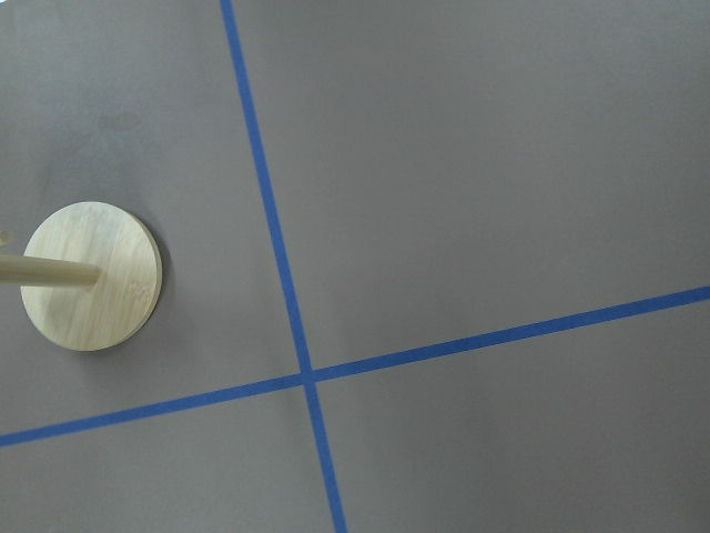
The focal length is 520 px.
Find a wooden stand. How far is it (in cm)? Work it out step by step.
Location: (90, 269)
Edge pixels: (32, 320), (148, 232)
Size in pixels = sqrt((148 - 32)**2 + (320 - 232)**2) = 146 px
Actual size ~ 12.7 cm
Distance from the camera = focal length * actual size / size in pixels = 520 * 12.7 / 146 = 45.2 cm
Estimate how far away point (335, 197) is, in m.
0.421
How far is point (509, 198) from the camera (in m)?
0.403
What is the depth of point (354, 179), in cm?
42.0
